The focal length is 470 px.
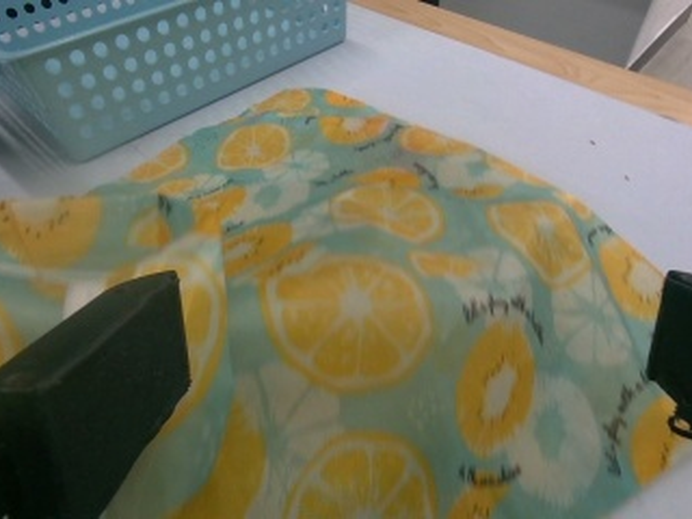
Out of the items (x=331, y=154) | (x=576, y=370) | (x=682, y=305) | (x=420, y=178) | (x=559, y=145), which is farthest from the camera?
(x=559, y=145)

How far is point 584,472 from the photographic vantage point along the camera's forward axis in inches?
6.91

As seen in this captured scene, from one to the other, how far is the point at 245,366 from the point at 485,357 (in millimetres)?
88

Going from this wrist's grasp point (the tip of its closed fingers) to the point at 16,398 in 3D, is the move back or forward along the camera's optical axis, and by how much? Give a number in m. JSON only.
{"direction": "back", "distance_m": 0.058}

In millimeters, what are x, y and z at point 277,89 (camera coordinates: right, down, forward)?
(-56, -142, 397)

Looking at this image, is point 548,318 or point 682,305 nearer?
point 682,305

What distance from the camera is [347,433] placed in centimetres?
16.1

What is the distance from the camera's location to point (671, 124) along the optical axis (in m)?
0.345

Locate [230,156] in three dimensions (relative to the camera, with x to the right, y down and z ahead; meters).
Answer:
(-0.077, -0.069, 0.320)

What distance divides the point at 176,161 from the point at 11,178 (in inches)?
4.61

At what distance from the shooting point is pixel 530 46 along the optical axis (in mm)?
476

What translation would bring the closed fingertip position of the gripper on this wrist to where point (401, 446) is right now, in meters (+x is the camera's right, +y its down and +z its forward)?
(0.004, 0.059, 0.051)

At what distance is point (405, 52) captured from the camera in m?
0.434

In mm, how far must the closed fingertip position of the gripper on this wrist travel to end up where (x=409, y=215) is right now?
103

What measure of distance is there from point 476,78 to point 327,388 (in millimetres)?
329

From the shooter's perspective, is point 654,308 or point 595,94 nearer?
point 654,308

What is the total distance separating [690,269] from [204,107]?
35.8cm

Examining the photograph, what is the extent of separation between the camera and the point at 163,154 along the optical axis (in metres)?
0.331

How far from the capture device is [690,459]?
0.186 meters

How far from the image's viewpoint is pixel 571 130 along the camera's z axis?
1.125ft

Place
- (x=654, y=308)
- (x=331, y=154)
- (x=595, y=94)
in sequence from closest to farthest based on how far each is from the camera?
(x=654, y=308) → (x=331, y=154) → (x=595, y=94)

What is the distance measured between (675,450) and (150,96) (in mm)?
372

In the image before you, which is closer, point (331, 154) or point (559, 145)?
point (331, 154)

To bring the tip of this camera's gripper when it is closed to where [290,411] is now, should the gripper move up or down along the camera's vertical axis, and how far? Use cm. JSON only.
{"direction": "down", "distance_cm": 4.5}

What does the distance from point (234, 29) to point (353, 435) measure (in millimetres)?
320

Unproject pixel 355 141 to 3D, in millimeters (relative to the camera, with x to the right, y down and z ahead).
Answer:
(7, -76, 302)

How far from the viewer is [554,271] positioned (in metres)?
0.197
